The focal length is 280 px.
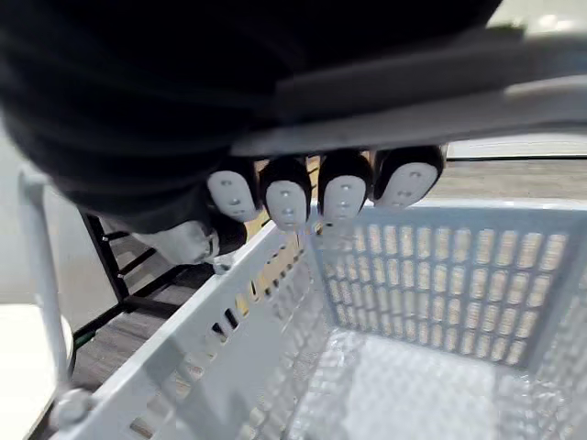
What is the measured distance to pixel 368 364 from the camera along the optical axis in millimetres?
323

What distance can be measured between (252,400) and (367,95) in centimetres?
25.8

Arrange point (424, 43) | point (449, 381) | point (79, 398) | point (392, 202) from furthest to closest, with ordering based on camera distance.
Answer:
1. point (449, 381)
2. point (79, 398)
3. point (392, 202)
4. point (424, 43)

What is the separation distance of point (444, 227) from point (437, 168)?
19.7 cm

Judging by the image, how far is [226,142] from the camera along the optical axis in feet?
0.210

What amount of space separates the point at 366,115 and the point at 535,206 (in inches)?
8.70

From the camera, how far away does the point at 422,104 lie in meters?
0.051

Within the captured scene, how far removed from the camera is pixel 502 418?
0.266 meters

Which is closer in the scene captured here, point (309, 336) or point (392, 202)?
point (392, 202)

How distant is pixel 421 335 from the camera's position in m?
0.316

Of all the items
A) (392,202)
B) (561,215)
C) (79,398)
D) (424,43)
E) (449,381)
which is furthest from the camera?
(449,381)

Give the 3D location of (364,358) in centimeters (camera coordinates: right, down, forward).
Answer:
(9.4, 15.4, 33.0)

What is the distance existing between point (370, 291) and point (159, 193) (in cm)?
29.1

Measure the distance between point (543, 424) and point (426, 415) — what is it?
4.17 inches

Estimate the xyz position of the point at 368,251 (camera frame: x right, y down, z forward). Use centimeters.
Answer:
(8.6, 2.2, 28.8)

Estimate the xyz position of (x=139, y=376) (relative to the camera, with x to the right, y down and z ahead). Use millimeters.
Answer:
(-76, 76, 143)

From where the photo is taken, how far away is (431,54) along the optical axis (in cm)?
4.6

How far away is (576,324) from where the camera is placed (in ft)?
0.712

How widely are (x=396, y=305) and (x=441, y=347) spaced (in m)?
0.069

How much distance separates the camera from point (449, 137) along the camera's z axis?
55 millimetres

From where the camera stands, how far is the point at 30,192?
93 mm

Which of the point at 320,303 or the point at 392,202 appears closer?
the point at 392,202

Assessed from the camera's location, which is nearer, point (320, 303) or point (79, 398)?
point (79, 398)
